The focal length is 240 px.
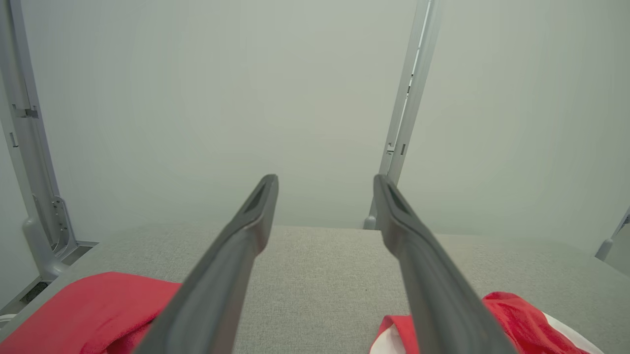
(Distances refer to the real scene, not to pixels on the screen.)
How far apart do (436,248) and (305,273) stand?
32.6 cm

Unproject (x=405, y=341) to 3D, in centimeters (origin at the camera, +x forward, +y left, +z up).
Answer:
(24.7, -9.6, -18.1)

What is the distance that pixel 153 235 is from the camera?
42.1cm

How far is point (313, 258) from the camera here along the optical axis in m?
0.396

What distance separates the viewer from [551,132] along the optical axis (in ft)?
2.498

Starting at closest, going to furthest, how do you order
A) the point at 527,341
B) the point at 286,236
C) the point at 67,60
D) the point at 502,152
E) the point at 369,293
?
the point at 527,341 → the point at 369,293 → the point at 286,236 → the point at 67,60 → the point at 502,152

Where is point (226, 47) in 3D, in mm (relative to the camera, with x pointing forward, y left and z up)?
(601, 222, 308)

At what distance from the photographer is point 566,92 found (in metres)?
0.717

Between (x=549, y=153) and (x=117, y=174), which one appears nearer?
(x=117, y=174)

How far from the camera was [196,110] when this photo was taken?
64.6 cm

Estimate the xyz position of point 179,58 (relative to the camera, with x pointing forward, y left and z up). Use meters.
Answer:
(0.598, 0.339, 0.282)

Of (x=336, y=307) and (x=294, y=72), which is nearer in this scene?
(x=336, y=307)

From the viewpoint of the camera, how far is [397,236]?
80mm

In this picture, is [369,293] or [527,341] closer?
[527,341]

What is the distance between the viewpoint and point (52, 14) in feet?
1.734

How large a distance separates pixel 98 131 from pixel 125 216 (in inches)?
10.52

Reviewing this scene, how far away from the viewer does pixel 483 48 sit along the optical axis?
65.9cm

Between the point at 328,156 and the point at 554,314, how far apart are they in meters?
0.567

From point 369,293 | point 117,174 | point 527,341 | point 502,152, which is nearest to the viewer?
point 527,341

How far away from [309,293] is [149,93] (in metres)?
0.635

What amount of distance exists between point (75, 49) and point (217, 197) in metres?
0.517

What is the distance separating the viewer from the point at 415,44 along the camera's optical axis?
2.107 feet

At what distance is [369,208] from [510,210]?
53.4 cm
